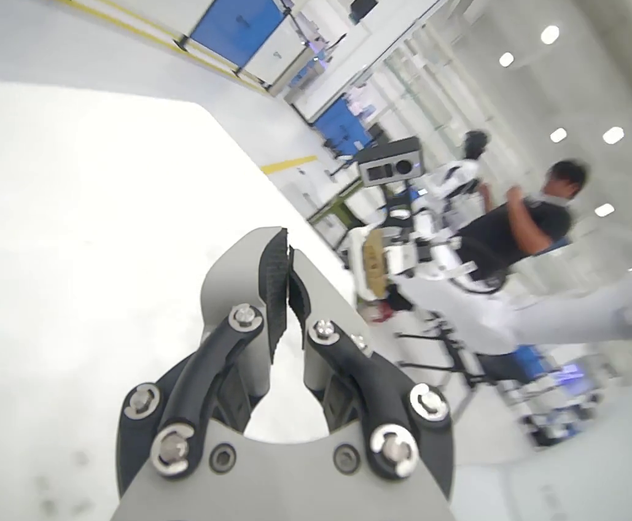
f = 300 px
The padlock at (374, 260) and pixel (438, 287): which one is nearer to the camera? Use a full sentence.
Of the padlock at (374, 260) and pixel (438, 287), the lower depth value goes to the padlock at (374, 260).
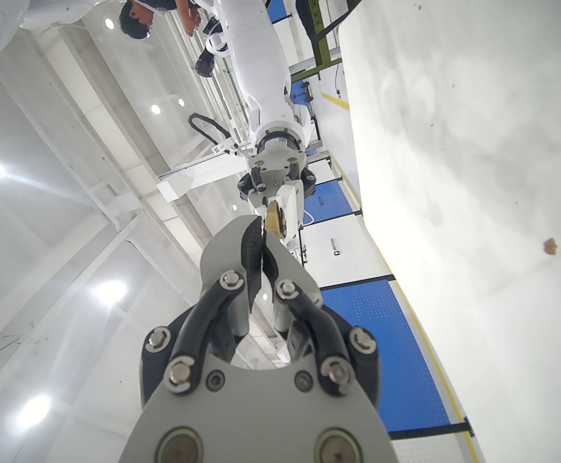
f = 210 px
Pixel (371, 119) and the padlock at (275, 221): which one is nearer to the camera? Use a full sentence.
Of pixel (371, 119) and the padlock at (275, 221), the lower depth value goes to the padlock at (275, 221).
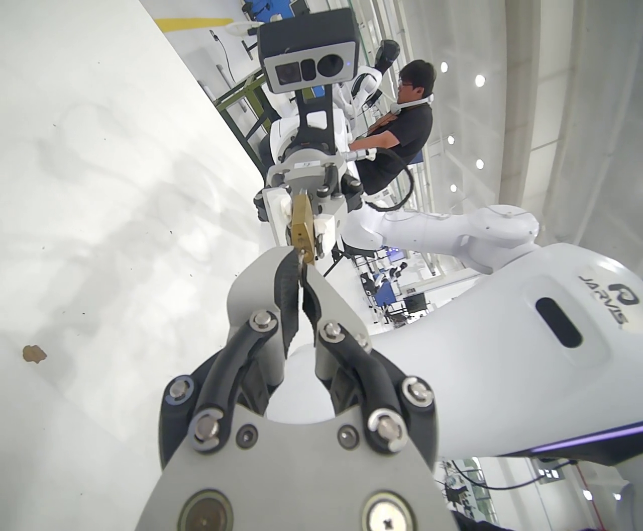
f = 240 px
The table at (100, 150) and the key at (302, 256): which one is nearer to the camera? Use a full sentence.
Of the table at (100, 150) and the key at (302, 256), the lower depth value goes to the key.
